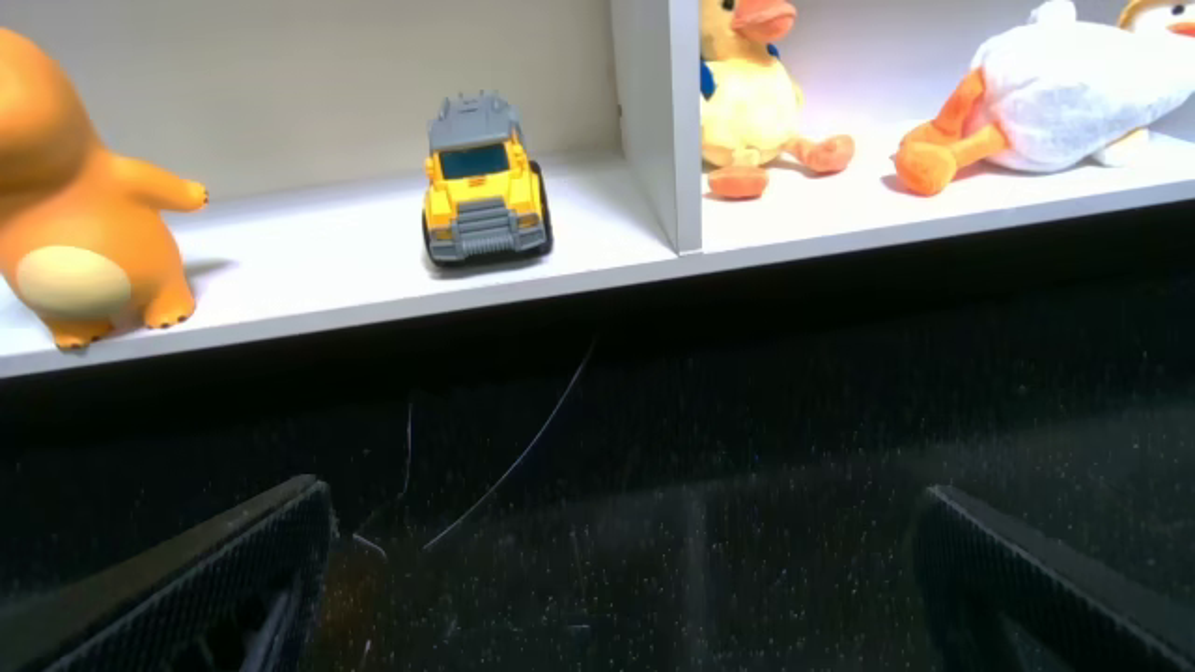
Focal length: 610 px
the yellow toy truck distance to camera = 0.287 m.
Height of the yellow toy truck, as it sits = 0.071 m.
